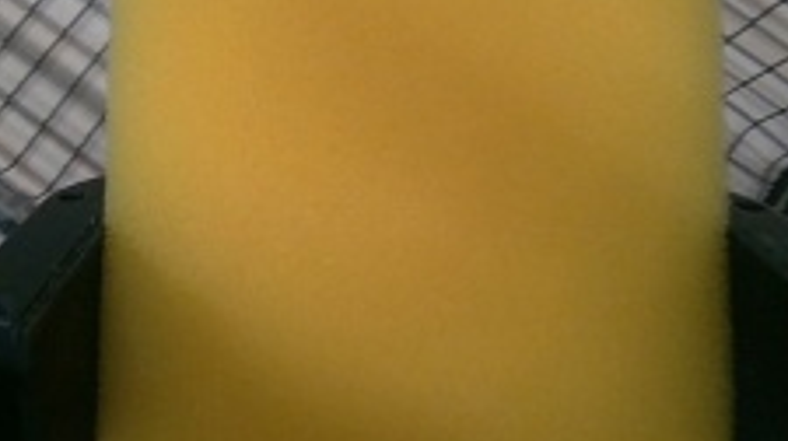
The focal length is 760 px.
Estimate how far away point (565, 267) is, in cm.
7.9
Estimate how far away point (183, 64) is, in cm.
8.0
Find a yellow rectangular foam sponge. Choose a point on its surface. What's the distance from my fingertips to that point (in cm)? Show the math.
Where the fingertips would meet: at (381, 208), depth ~ 11.2 cm
Yellow rectangular foam sponge: at (418, 365), depth ~ 7.8 cm
Forward = object depth - fingertip depth = 7.8 - 11.2 = -3.4 cm
Right of the fingertips ~ 0.1 cm
Down from the fingertips ~ 1.4 cm
Distance = sqrt(forward**2 + right**2 + down**2) = sqrt((-3.4)**2 + 0.1**2 + 1.4**2) = 3.7 cm
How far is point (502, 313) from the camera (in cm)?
7.8
